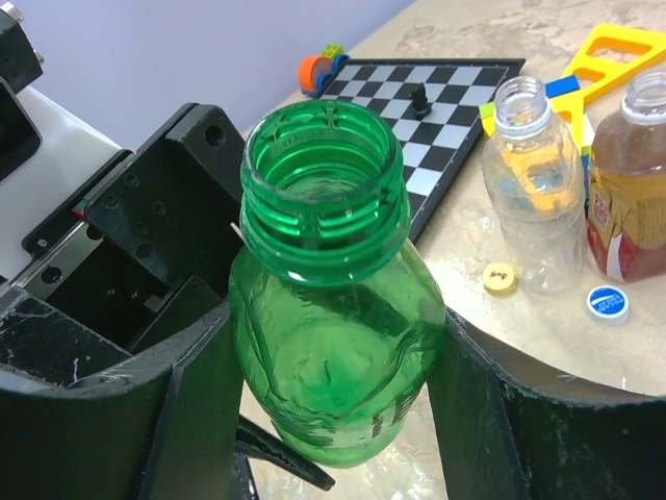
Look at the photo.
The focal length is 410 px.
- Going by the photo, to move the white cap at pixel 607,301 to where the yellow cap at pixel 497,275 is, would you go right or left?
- left
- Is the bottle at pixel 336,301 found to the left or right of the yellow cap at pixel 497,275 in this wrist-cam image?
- left
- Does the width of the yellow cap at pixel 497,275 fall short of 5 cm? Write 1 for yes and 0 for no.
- 1
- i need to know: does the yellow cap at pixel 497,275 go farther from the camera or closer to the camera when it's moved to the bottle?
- closer
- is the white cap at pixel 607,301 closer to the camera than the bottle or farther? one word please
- farther
